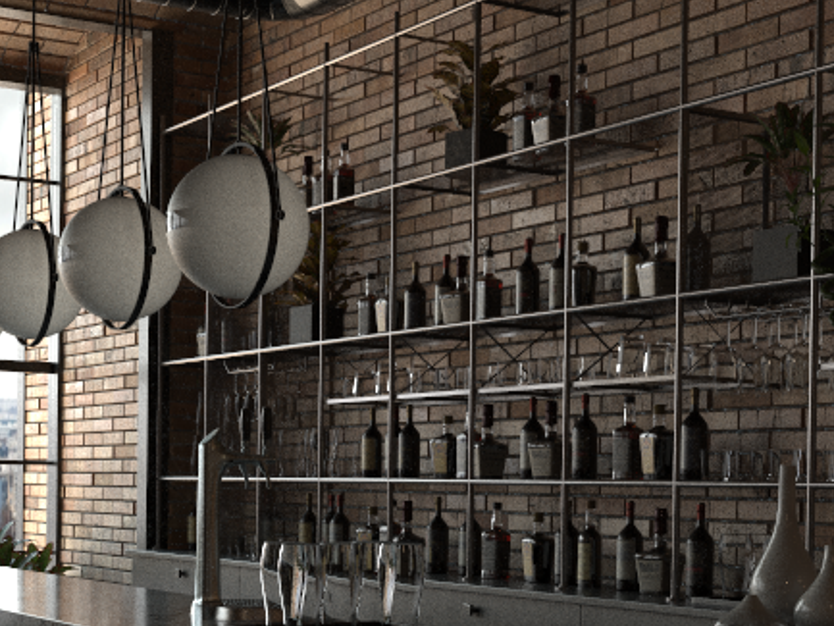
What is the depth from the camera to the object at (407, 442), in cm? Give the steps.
Opposite edges: (409, 406), (409, 478)
True span across the line of sight ~ 28.5 cm
Span in pixels = 478 - 406 = 72 px
Focal length ~ 1710 px
Depth = focal length * true span / span in pixels = 1710 * 28.5 / 72 = 676.9 cm
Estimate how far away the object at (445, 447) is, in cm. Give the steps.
Opposite edges: (446, 415), (446, 478)
True span across the line of sight ~ 24.3 cm
Span in pixels = 478 - 415 = 63 px
Depth = focal length * true span / span in pixels = 1710 * 24.3 / 63 = 659.6 cm
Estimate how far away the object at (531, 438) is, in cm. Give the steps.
Opposite edges: (533, 397), (525, 479)
True span across the line of sight ~ 29.2 cm
Span in pixels = sqrt((533 - 525)**2 + (479 - 397)**2) = 82 px
Depth = focal length * true span / span in pixels = 1710 * 29.2 / 82 = 608.9 cm
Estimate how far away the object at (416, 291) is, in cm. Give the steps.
Opposite edges: (415, 262), (415, 328)
True span across the line of sight ~ 26.2 cm
Span in pixels = 328 - 262 = 66 px
Depth = focal length * true span / span in pixels = 1710 * 26.2 / 66 = 678.8 cm
